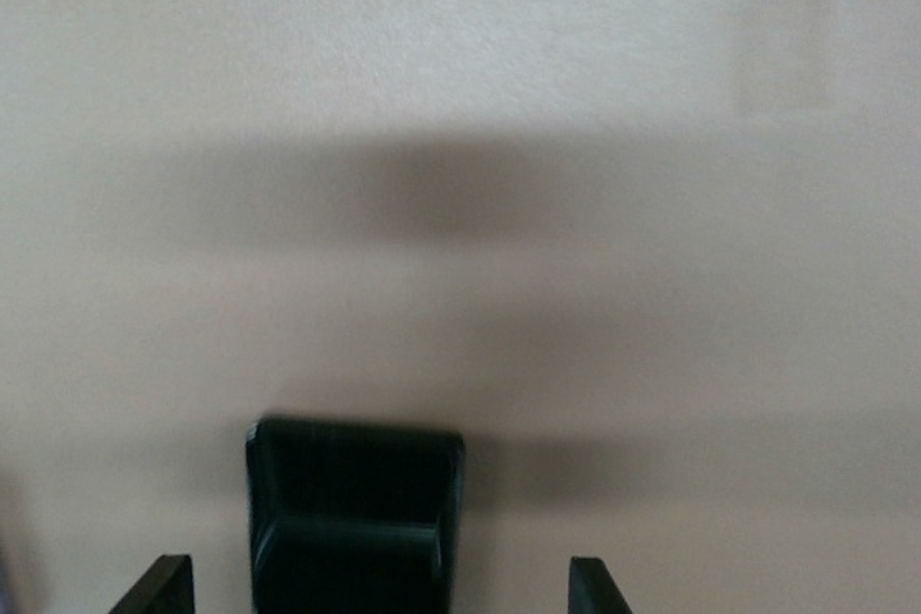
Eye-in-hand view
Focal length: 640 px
fingertip-to-long slim black phone at (355, 560) lateral offset = left 0.4 inches
the long slim black phone at (355, 560) forward distance from tips along the tool axis = 1.6 inches
